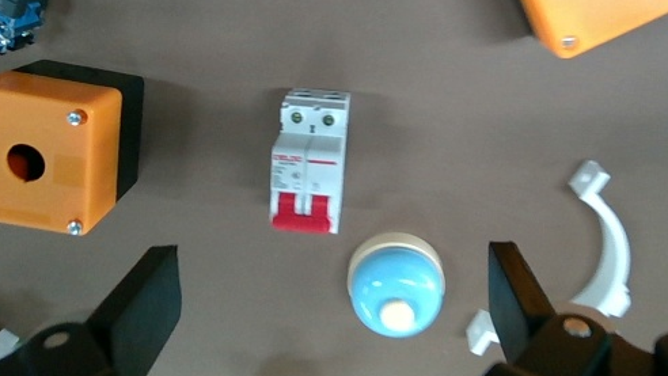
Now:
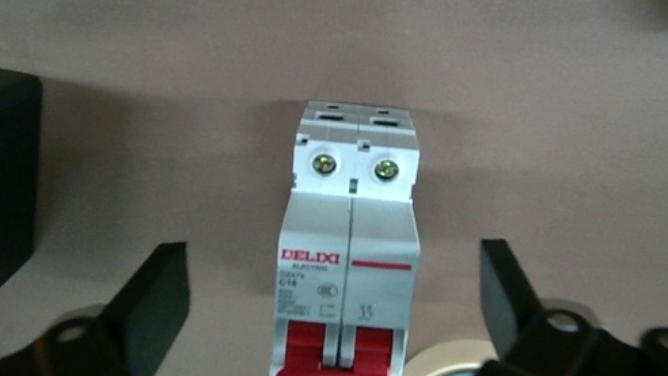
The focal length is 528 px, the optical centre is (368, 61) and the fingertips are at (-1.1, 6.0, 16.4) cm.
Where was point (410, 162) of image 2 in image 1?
[341, 116]
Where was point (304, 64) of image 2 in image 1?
[290, 67]
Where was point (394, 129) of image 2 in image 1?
[336, 100]
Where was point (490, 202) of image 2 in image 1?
[402, 146]
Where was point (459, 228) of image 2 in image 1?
[384, 162]
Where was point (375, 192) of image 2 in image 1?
[323, 132]
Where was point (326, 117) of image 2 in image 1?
[300, 95]
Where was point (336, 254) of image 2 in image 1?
[300, 156]
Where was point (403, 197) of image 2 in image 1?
[338, 134]
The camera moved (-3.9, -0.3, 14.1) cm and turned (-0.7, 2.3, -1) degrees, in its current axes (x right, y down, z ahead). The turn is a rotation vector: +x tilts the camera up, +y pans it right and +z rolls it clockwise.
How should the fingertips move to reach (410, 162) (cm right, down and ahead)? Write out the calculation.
In image 1: (341, 116)
Lens distortion: small
Corrected for the turn = (341, 116) rotated by (0.7, -2.3, 1) degrees = (319, 109)
Parallax in x = 319 - 410 = -91 px
Pixels from centre = 319 - 368 = -49 px
Depth = (focal length * move right - pixels from centre * move ahead) / parallax = (528 * (-3.9) - (-49) * 14.1) / (-91) = (-2059.2 - (-690.9)) / (-91) = -1368.3 / (-91) = 15.0 cm
Right of the camera = (x - centre x) * depth / focal length = (410 - 368) * 15.0 / 528 = 1.2 cm
Down from the camera = (y - centre y) * depth / focal length = (162 - 61) * 15.0 / 528 = 2.9 cm
Offset = (right, down, depth) - fingertips = (1.2, 2.9, 15.0) - (-1.1, 6.0, 16.4) = (2.3, -3.1, -1.4) cm
Between the fingers? no
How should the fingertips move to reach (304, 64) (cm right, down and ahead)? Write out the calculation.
In image 1: (290, 67)
Lens distortion: small
Corrected for the turn = (290, 67) rotated by (0.7, -2.3, 1) degrees = (268, 59)
Parallax in x = 268 - 304 = -36 px
Pixels from centre = 268 - 368 = -100 px
Depth = (focal length * move right - pixels from centre * move ahead) / parallax = (528 * (-3.9) - (-100) * 14.1) / (-36) = (-2059.2 - (-1410)) / (-36) = -649.2 / (-36) = 18.0 cm
Right of the camera = (x - centre x) * depth / focal length = (304 - 368) * 18.0 / 528 = -2.2 cm
Down from the camera = (y - centre y) * depth / focal length = (64 - 61) * 18.0 / 528 = 0.1 cm
Offset = (right, down, depth) - fingertips = (-2.2, 0.1, 18.0) - (-1.1, 6.0, 16.4) = (-1.1, -5.9, 1.6) cm
Between the fingers? no
